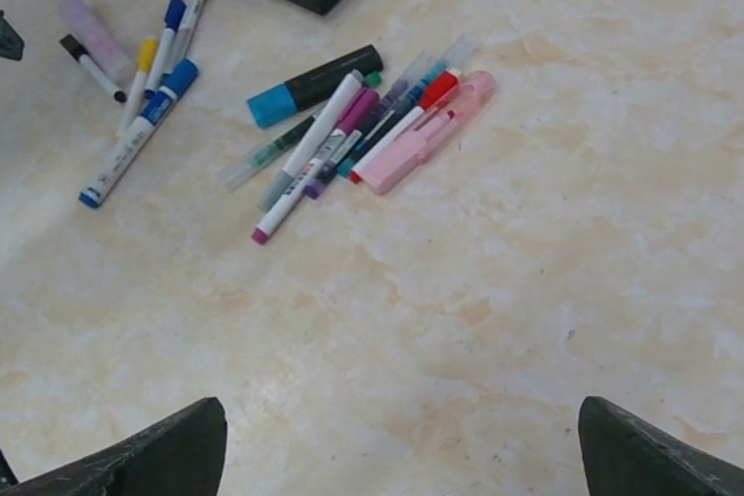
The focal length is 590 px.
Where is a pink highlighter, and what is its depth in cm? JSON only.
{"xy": [419, 141], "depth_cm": 40.1}
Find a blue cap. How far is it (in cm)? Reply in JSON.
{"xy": [270, 106], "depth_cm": 43.6}
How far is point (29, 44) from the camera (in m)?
0.547
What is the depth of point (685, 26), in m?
0.413
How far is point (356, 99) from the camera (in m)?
0.426
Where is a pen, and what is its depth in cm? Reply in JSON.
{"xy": [137, 133], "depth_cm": 45.8}
